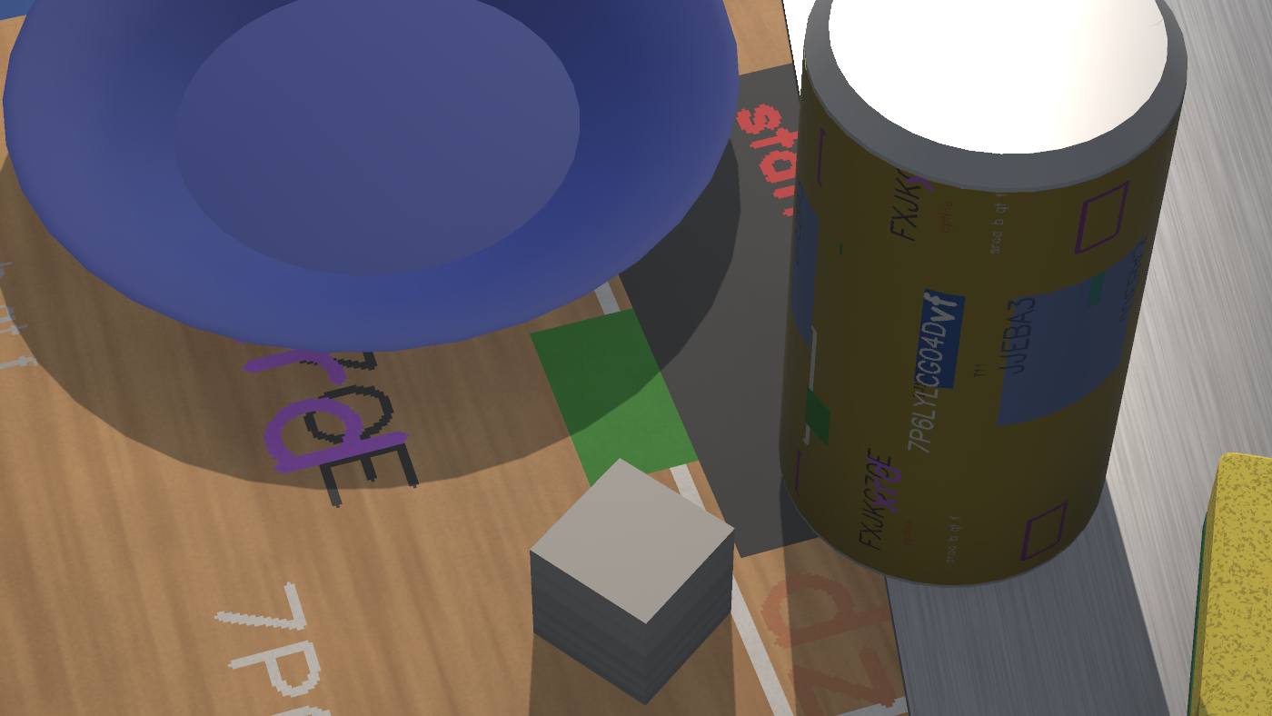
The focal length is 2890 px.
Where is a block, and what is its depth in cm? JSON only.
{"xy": [631, 581], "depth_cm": 54.1}
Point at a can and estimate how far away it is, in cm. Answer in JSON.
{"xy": [969, 272], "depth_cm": 49.5}
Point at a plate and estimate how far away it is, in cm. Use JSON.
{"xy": [365, 154], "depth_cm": 64.4}
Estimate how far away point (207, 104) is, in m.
0.654
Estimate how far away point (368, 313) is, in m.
0.602
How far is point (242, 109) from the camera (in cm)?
65.3
